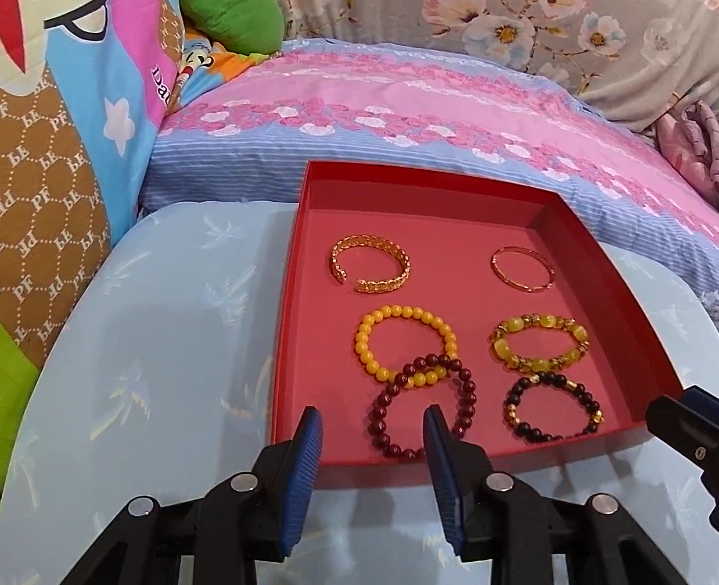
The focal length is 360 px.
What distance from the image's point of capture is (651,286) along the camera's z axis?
30.1cm

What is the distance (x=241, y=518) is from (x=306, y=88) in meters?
0.57

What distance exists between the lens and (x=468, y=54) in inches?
34.78

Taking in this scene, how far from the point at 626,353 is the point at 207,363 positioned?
11.27 inches

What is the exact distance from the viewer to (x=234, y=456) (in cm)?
15.9

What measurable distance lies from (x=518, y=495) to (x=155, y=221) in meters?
0.34

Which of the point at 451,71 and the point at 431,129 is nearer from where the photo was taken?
the point at 431,129

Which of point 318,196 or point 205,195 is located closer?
point 318,196

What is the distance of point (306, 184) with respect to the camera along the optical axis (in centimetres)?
25.4

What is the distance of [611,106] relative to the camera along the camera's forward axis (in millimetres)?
844

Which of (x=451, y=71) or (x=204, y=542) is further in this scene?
(x=451, y=71)

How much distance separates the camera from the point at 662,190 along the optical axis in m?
0.50

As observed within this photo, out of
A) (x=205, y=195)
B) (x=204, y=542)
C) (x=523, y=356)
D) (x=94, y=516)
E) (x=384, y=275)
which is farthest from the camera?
(x=205, y=195)

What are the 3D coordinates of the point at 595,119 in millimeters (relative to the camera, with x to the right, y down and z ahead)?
(702, -542, 816)

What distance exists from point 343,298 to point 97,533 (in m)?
0.21

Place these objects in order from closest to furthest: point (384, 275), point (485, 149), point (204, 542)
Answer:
point (204, 542) → point (384, 275) → point (485, 149)

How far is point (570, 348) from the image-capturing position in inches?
8.93

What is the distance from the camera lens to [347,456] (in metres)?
0.17

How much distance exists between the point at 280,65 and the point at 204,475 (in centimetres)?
73.6

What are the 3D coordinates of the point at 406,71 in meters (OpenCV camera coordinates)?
(0.097, -0.484, 0.670)

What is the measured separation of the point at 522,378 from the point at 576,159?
17.15 inches

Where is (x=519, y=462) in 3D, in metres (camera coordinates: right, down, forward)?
(0.073, 0.077, 0.139)

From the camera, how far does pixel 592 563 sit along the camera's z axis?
4.5 centimetres
